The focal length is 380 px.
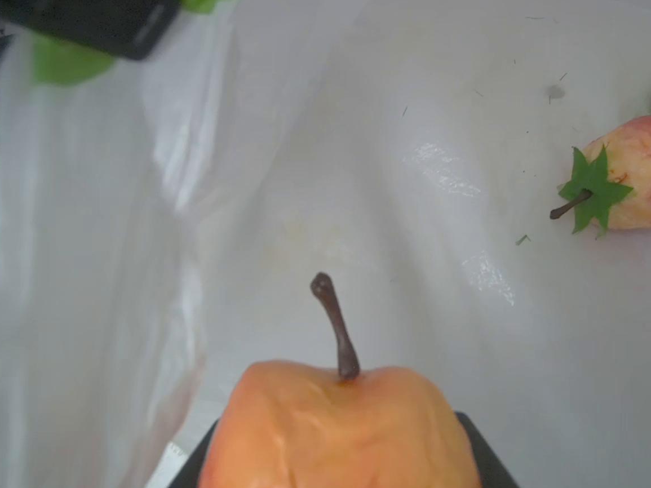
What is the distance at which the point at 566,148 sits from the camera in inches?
9.04

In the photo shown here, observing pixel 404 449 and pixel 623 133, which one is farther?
pixel 623 133

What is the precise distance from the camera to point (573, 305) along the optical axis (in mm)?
204

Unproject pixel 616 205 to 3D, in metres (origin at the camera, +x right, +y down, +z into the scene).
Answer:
(0.148, -0.019, 0.200)

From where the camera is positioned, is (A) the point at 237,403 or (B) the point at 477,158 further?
(B) the point at 477,158

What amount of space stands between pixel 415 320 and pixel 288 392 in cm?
13.9

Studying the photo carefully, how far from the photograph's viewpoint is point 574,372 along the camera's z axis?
19.5 cm

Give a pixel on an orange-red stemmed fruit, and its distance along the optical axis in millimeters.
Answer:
(335, 481), 66 millimeters

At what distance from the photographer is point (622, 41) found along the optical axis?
249 millimetres

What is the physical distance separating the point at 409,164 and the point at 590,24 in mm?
159

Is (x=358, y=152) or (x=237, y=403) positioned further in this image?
(x=358, y=152)

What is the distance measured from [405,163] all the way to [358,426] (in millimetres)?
184

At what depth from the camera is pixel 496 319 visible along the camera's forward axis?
0.203m

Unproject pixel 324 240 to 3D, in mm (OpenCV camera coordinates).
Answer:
(-1, -3, 220)

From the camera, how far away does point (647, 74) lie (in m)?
0.240

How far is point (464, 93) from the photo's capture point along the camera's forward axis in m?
0.244

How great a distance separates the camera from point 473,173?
228mm

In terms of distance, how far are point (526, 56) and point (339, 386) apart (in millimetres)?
257
